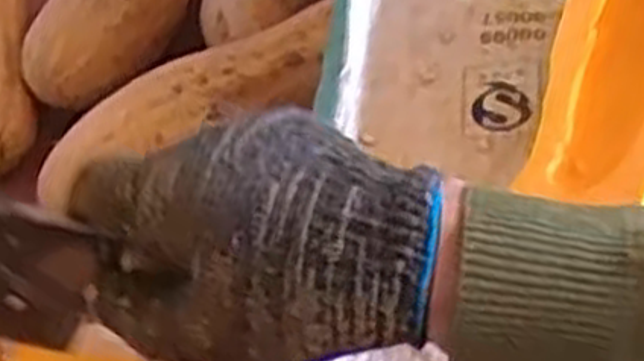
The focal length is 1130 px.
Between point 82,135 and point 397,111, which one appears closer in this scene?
point 397,111

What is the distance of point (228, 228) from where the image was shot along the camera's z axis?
0.342 meters

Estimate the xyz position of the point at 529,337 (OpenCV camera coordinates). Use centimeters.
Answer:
(6.3, 4.8, 34.9)

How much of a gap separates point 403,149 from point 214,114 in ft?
0.956

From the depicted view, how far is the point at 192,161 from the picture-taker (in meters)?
0.348

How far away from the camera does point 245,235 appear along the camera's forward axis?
1.120 feet

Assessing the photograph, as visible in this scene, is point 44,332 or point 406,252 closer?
point 406,252

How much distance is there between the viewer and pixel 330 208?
0.351 metres

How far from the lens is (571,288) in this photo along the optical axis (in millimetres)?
345

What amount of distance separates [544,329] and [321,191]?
80mm

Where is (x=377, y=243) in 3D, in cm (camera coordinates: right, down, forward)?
(1.7, 1.9, 34.4)

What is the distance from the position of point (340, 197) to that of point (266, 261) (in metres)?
0.032

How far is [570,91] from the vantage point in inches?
27.86

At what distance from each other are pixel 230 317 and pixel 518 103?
45.6cm

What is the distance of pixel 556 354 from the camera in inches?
13.81

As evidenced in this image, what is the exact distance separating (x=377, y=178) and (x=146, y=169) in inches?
2.90

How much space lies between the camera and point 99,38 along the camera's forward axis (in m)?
1.119

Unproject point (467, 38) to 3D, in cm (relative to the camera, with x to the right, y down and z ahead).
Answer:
(10.3, -10.1, 79.9)

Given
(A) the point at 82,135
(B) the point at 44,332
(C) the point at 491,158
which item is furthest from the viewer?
(A) the point at 82,135

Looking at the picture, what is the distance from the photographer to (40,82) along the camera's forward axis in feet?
3.651

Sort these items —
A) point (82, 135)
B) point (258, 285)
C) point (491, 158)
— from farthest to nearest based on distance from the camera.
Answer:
point (82, 135)
point (491, 158)
point (258, 285)

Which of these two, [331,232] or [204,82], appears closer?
[331,232]
